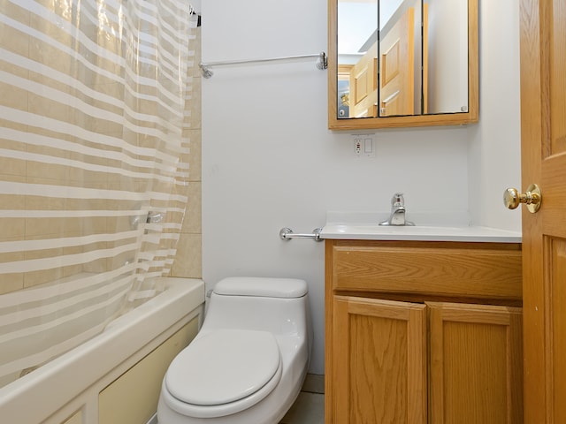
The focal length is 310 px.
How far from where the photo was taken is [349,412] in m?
0.97

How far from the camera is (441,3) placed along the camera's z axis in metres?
1.33

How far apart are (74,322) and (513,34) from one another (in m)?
1.65

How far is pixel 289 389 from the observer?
107 cm

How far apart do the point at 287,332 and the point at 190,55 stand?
4.63 ft

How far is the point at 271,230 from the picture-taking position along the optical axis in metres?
1.54

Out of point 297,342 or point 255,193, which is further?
point 255,193

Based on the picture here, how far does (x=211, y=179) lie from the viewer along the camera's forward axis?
1.59 meters

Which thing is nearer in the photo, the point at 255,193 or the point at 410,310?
the point at 410,310

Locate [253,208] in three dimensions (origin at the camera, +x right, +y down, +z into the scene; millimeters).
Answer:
(-147, -15, 1559)

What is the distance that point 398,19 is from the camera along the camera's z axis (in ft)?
4.46

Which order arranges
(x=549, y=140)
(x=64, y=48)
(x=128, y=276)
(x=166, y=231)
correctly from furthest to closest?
(x=166, y=231) → (x=128, y=276) → (x=64, y=48) → (x=549, y=140)

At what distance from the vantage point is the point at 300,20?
1513mm

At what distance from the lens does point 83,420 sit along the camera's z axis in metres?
0.87

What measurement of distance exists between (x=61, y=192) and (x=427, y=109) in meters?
1.37

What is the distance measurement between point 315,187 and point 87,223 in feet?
3.09

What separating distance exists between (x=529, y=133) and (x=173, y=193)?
131cm

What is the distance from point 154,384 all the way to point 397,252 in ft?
3.37

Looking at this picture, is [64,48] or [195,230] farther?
[195,230]

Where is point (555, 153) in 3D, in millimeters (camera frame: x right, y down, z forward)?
(580, -125, 668)

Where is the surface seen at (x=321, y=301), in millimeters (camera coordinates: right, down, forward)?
(184, 429, 1502)

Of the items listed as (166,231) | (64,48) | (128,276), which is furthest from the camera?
(166,231)

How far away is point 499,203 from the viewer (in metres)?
1.13
